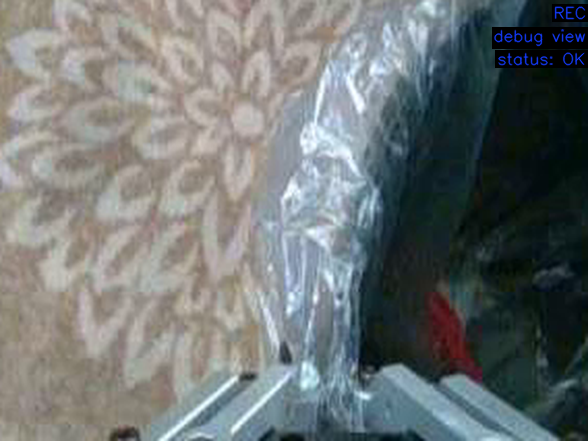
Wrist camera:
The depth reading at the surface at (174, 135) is 60.7 cm.
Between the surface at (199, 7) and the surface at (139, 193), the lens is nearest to the surface at (139, 193).
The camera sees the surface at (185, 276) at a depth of 56.1 cm.
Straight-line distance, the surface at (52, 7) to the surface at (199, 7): 14.2 cm.
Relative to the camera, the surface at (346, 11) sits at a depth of 70.7 cm.
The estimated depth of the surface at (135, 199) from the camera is 57.6 cm.
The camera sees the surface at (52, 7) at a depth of 62.8 cm.
